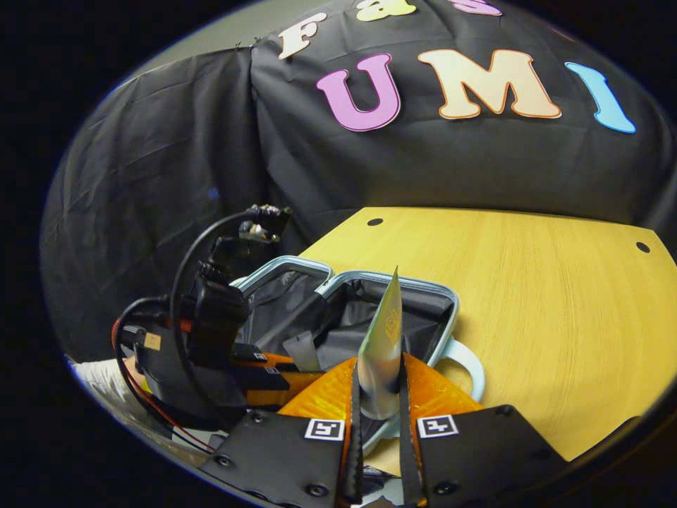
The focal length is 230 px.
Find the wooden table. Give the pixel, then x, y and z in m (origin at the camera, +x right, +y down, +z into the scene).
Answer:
(560, 303), at (0.379, 0.096, 0.235)

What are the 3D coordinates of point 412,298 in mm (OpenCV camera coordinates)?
(122, 85, 354)

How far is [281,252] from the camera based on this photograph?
100.7 centimetres

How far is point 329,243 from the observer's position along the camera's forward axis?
0.736 metres

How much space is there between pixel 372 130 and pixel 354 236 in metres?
0.399

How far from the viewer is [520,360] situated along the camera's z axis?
20.3 cm

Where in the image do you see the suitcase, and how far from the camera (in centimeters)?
[419, 289], 34.4 centimeters

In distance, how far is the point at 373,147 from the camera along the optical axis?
0.653 metres

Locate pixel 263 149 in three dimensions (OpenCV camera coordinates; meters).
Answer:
(-0.351, -0.514, 0.857)

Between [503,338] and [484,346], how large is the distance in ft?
0.115

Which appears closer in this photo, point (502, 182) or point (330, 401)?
point (330, 401)

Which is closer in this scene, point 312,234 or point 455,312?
point 455,312

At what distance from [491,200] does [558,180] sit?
238mm

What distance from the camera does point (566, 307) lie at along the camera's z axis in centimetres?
22.0

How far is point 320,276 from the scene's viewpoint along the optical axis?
496mm

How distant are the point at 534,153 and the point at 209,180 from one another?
111.3 cm

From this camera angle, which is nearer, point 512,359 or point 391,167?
point 512,359

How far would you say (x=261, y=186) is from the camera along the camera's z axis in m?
0.904

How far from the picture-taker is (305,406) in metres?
0.080
